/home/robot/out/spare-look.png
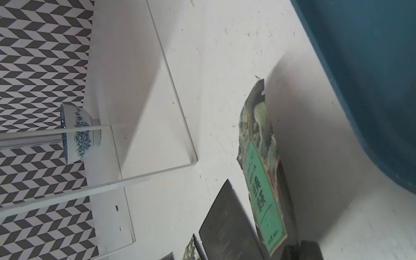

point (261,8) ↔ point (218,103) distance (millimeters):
75
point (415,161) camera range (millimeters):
74
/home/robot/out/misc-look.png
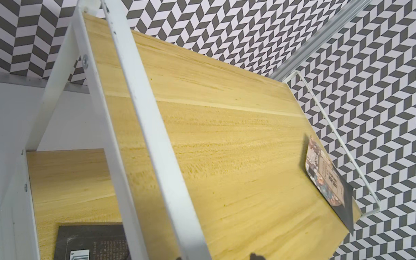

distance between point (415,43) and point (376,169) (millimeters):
330
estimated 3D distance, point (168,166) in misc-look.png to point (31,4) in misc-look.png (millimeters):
405
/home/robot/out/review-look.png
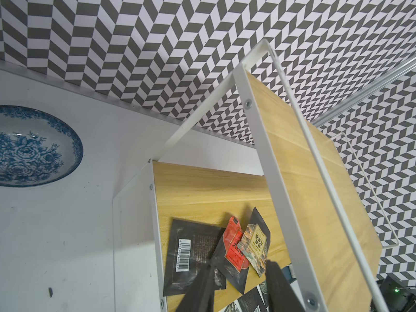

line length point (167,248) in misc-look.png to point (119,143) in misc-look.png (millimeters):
47
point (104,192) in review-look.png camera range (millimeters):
357
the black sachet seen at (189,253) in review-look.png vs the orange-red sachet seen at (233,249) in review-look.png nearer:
black sachet
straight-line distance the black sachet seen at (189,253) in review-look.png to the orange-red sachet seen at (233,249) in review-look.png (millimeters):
80
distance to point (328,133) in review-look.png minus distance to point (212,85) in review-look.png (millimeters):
243
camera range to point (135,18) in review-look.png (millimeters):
332
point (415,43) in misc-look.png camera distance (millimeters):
602
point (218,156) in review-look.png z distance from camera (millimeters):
639
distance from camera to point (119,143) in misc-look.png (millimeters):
103
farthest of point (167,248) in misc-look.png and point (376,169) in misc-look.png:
point (376,169) in misc-look.png
